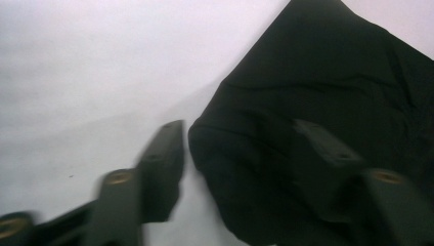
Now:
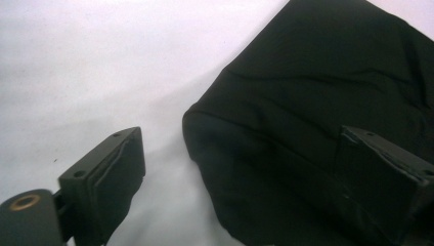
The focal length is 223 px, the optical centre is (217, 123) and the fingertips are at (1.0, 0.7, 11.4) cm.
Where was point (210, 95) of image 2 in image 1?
[211, 109]
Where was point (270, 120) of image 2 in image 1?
[268, 127]
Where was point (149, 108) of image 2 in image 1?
[155, 123]
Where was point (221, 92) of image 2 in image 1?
[222, 103]
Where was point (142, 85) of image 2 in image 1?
[147, 100]
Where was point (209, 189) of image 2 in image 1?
[215, 195]
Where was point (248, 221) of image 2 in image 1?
[252, 224]
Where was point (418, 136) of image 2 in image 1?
[402, 137]
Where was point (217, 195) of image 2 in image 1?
[222, 201]
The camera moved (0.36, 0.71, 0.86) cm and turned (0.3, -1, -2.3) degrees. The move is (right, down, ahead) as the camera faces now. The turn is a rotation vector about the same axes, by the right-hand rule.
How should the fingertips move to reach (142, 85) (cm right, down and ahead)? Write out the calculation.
Same point in image 1: (147, 100)
Lens distortion: small
With the camera's turn undone = (147, 100) rotated by (-0.3, 1, 2.3) degrees = (152, 99)
Disparity in y = 99 - 85 = 14 px
Pixels from centre = 99 - 123 = -24 px
Depth = (focal length · move down - pixels from centre · move ahead) / disparity = (223 · 0.71 - (-24) · 0.86) / 14 = (158.33 - (-20.64)) / 14 = 178.97 / 14 = 12.8 cm
Right of the camera = (x - centre x) · depth / focal length = (142 - 217) · 12.8 / 223 = -4.3 cm
Down from the camera = (y - centre y) · depth / focal length = (85 - 123) · 12.8 / 223 = -2.2 cm
From the fingertips = (right, down, depth) - fingertips = (-4.3, -2.2, 12.8) - (1.0, 0.7, 11.4) = (-5.3, -2.9, 1.4) cm
Between the fingers? no
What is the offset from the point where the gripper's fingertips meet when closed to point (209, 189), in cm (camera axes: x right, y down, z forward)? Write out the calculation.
Same point in image 1: (215, 195)
Lens distortion: small
With the camera's turn undone = (215, 195) rotated by (-0.3, 1, 2.3) degrees = (216, 196)
Disparity in x = 216 - 209 = 7 px, too small to triangulate
Depth ≈ 11.7 cm
Right of the camera = (x - centre x) · depth / focal length = (209 - 217) · 11.7 / 223 = -0.4 cm
Down from the camera = (y - centre y) · depth / focal length = (189 - 123) · 11.7 / 223 = 3.5 cm
From the fingertips = (right, down, depth) - fingertips = (-0.4, 3.5, 11.7) - (1.0, 0.7, 11.4) = (-1.4, 2.8, 0.3) cm
Between the fingers? no
